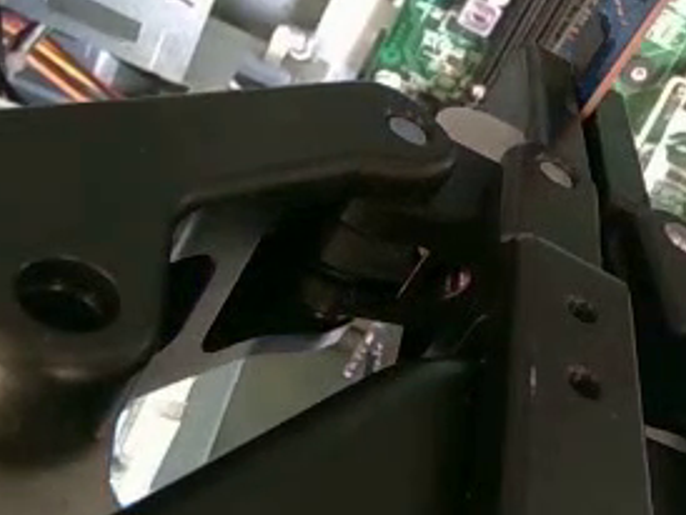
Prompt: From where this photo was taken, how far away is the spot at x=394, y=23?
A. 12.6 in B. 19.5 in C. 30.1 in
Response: A

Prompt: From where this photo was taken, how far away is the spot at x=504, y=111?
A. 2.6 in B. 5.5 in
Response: B

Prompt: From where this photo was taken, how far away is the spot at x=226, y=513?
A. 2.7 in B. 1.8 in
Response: A

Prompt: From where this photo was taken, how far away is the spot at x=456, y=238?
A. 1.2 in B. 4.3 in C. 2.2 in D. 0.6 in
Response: B

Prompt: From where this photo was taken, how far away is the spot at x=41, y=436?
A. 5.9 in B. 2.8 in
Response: B

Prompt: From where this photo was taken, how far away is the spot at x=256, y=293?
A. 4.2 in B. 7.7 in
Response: A

